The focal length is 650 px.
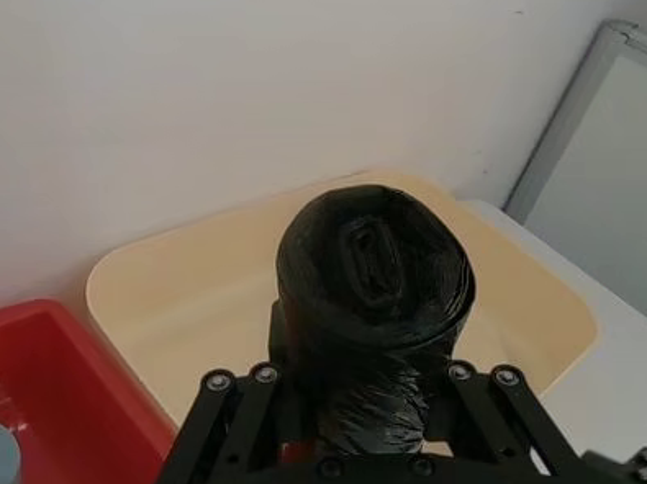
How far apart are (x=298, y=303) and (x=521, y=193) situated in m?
0.810

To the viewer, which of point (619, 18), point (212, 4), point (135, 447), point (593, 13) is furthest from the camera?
point (619, 18)

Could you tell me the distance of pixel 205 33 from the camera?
383 mm

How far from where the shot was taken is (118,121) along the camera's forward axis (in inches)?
14.85

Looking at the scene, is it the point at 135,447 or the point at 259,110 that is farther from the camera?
the point at 259,110

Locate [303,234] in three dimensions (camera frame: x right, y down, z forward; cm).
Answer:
(-0.4, -0.2, 14.2)

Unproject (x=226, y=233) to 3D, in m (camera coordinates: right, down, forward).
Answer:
(-0.072, -0.007, 0.492)

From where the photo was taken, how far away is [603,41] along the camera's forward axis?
0.770m

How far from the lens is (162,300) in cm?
47.6

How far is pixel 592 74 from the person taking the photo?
788 mm

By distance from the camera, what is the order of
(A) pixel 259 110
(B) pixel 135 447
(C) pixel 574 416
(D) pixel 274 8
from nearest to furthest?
(B) pixel 135 447, (D) pixel 274 8, (A) pixel 259 110, (C) pixel 574 416

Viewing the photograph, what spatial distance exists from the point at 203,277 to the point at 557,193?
1.818 feet

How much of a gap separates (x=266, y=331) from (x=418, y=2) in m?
0.282

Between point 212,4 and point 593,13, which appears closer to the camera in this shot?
point 212,4

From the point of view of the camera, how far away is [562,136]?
2.732 feet

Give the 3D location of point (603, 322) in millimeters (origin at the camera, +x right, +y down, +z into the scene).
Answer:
(284, 82, 640)

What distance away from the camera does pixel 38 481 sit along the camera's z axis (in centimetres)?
36.8

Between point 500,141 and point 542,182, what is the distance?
0.140 m

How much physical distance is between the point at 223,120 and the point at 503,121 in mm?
417

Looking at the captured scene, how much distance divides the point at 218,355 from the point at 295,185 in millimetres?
152

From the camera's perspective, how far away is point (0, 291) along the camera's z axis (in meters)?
0.387

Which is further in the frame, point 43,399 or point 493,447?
point 43,399

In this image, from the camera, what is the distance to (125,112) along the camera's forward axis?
0.376 metres
